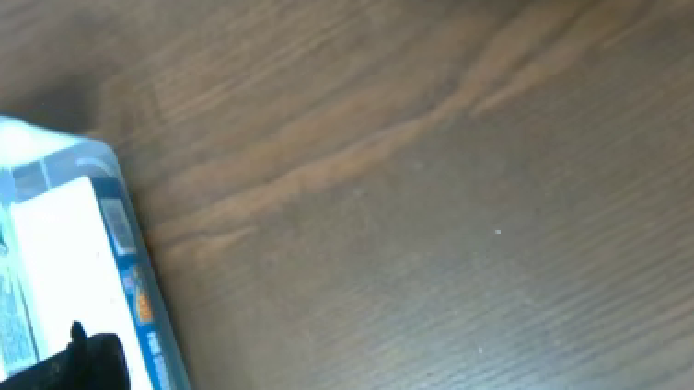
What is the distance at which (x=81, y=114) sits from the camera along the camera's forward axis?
394 mm

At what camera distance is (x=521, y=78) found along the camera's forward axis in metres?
0.308

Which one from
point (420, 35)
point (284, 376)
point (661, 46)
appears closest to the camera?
point (661, 46)

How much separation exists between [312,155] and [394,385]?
13.5 centimetres

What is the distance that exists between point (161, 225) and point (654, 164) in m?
0.281

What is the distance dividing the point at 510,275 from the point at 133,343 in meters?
0.205

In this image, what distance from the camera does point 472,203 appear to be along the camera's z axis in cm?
31.5

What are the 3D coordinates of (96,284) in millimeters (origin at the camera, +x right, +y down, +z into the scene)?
(-133, 48, 344)

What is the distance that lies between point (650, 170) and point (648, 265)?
49 mm

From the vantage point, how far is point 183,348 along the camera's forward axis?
0.367 m

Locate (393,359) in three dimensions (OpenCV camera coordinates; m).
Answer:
(0.026, 0.089, 0.327)

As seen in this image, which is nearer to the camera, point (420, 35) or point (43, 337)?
point (420, 35)

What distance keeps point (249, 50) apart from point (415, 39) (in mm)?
99

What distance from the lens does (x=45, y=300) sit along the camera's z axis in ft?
1.148

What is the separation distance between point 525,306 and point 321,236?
0.118 metres

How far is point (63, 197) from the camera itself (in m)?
0.352

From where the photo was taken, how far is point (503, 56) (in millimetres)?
311

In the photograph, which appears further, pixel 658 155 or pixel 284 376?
pixel 284 376

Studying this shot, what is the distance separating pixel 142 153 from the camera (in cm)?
37.8

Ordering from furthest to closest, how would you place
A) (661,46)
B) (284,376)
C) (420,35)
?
(284,376), (420,35), (661,46)

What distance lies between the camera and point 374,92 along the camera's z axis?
33.3cm

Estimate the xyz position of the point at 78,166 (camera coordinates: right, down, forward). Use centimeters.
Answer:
(-15.4, -1.7, 36.8)

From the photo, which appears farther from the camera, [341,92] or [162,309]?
[162,309]
